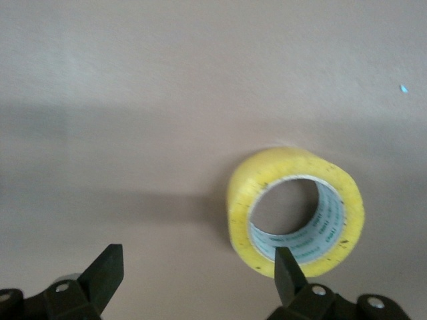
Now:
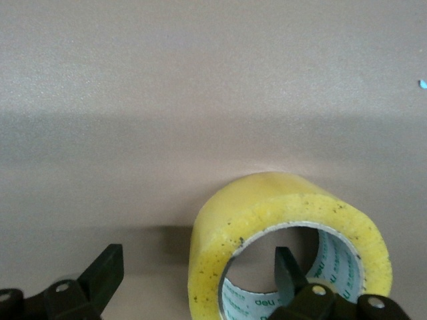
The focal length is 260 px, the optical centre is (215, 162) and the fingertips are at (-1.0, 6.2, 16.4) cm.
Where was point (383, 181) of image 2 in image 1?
[370, 158]
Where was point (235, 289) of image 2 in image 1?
[255, 228]
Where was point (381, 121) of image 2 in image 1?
[370, 114]
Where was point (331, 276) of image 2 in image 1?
[325, 221]
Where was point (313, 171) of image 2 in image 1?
[317, 147]
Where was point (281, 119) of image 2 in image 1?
[297, 109]
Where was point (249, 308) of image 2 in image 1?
[266, 240]
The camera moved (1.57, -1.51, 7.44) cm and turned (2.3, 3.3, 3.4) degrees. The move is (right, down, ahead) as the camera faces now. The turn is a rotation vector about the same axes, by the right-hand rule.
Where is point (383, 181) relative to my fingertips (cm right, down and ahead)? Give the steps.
Match in image 1: (370, 158)
Lens distortion: small
Without the rotation = (370, 158) rotated by (-2.3, -3.3, -3.4) degrees = (350, 160)
Shift in x = 350 − 383 = -33 px
Pixels from centre = 350 − 215 = 135 px
Depth = (focal length × move right − pixels from centre × move ahead) / shift = (260 × 1.57 − 135 × 7.44) / (-33) = (408.2 − 1004.4) / (-33) = -596.2 / (-33) = 18.1 cm
Right of the camera ≈ 11.9 cm
Down from the camera ≈ 1.3 cm
From the fingertips = (right, down, depth) − fingertips = (11.9, 1.3, 18.1) − (-1.0, 6.2, 16.4) = (12.9, -4.9, 1.7) cm
Between the fingers? no
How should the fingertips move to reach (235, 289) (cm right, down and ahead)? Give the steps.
Match in image 1: (255, 228)
Lens distortion: small
Without the rotation = (255, 228) rotated by (-2.3, -3.3, -3.4) degrees = (244, 237)
Shift in y = 237 − 289 = -52 px
Pixels from centre = 237 − 162 = 75 px
Depth = (focal length × move down − pixels from centre × move ahead) / shift = (260 × (-1.51) − 75 × 7.44) / (-52) = (-392.6 − 558) / (-52) = -950.6 / (-52) = 18.3 cm
Right of the camera = (x − centre x) × depth / focal length = (235 − 215) × 18.3 / 260 = 1.4 cm
Down from the camera = (y − centre y) × depth / focal length = (289 − 162) × 18.3 / 260 = 8.9 cm
From the fingertips = (right, down, depth) − fingertips = (1.4, 8.9, 18.3) − (-1.0, 6.2, 16.4) = (2.4, 2.7, 1.9) cm
Between the fingers? no
